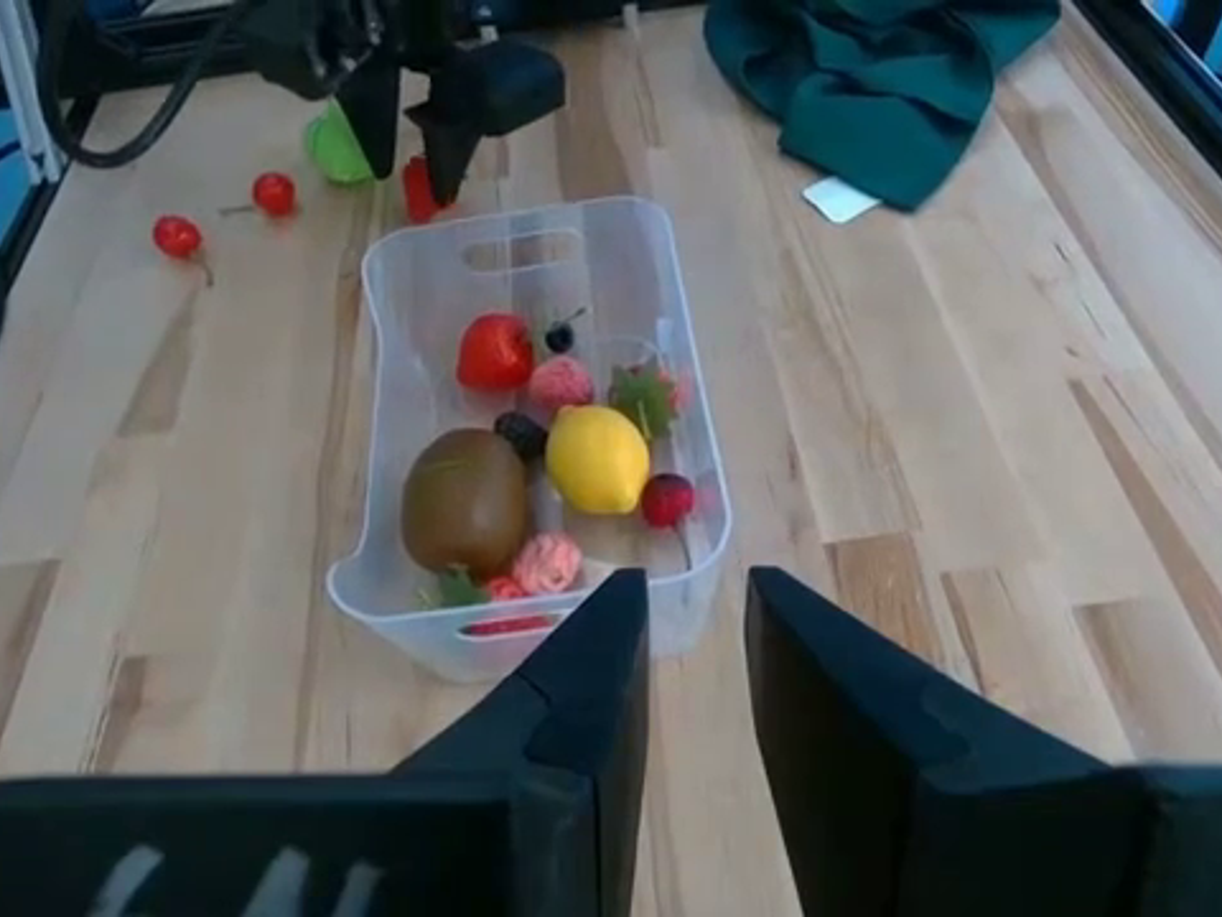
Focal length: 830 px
will need to grip the toy produce at (464, 508), how wide is it
=> about 5.2 centimeters
Report the depth value at the yellow lemon at (594, 447).
=> about 34.4 centimeters
At what distance from the camera does the red strawberry at (497, 347) appear?
=> about 40.4 centimeters
How wide must the gripper open to fit around the red strawberry at (497, 347)?
=> about 3.7 centimeters
